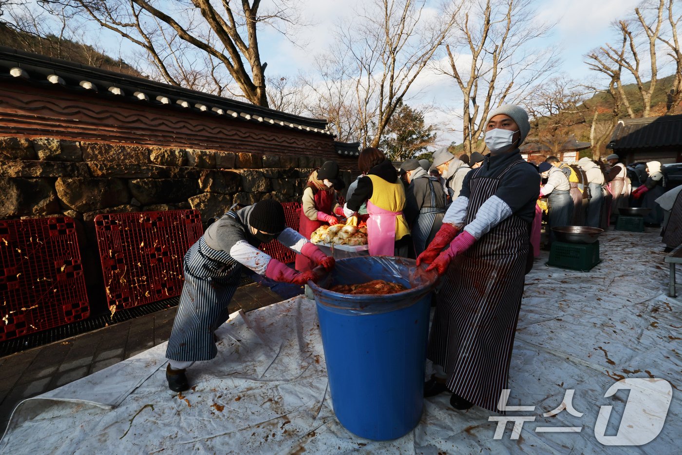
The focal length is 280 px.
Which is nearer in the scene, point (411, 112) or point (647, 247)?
point (647, 247)

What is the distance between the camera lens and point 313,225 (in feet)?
13.7

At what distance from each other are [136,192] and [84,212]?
2.25 ft

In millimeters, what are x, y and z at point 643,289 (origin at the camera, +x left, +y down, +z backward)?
(-4122, 850, -3863)

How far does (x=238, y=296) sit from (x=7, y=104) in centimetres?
371

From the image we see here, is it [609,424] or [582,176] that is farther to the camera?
[582,176]

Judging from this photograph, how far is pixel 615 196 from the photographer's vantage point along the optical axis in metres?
8.85

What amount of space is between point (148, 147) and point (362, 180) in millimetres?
3754

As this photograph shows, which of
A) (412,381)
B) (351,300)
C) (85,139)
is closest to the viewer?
(351,300)

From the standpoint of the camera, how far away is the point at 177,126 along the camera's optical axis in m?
5.11

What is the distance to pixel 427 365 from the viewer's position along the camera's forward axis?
2.61 metres

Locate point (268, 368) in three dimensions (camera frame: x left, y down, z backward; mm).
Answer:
(663, 1294, -2596)

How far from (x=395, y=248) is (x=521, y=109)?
1934 mm

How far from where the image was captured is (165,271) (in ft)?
14.2

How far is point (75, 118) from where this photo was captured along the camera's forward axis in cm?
397

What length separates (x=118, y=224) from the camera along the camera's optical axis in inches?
157

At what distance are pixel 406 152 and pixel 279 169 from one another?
18.1 metres

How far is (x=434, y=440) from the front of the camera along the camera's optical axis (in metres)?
1.82

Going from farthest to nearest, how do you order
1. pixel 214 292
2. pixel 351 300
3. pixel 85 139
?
pixel 85 139 > pixel 214 292 > pixel 351 300

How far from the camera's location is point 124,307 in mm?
3879

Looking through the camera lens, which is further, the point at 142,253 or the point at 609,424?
the point at 142,253

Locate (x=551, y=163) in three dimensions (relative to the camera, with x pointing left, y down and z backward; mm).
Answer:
(-4626, -1404, -6234)

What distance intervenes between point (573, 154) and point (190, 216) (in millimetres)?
36537
